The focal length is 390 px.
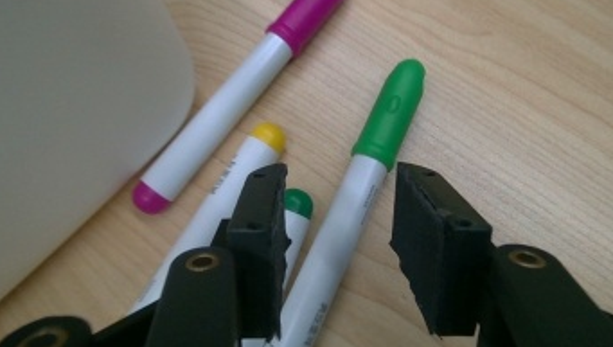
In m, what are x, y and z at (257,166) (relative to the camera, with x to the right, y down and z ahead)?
(-0.019, -0.003, 0.152)

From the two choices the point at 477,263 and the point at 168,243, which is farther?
the point at 168,243

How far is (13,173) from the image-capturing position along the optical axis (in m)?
0.107

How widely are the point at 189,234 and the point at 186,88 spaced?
0.182 ft

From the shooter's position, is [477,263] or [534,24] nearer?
[477,263]

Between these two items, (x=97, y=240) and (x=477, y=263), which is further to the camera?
(x=97, y=240)

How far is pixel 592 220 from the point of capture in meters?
0.148

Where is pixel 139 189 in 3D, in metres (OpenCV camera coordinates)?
(-0.064, 0.006, 0.150)

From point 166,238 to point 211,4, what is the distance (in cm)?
11.3

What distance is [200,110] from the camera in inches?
6.22

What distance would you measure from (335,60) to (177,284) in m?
0.135

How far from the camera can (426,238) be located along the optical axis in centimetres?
8.0

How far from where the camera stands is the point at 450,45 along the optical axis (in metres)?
0.172

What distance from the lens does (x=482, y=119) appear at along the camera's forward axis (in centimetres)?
16.2

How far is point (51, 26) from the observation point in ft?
0.286

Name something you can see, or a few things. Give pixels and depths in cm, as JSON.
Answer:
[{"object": "green marker", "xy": [349, 213], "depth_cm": 14.3}]

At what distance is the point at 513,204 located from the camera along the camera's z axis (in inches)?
5.98

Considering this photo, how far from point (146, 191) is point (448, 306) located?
117 mm
